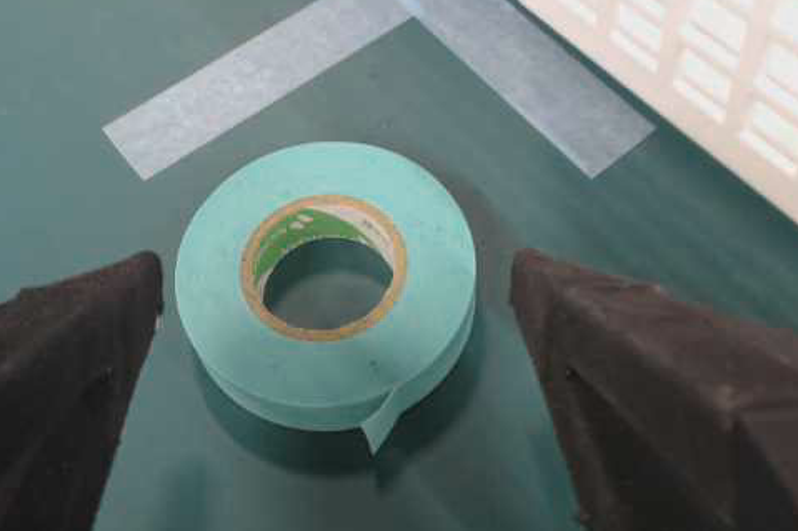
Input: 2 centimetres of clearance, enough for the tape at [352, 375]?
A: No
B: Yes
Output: A
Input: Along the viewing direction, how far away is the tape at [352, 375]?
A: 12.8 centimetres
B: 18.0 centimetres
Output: B
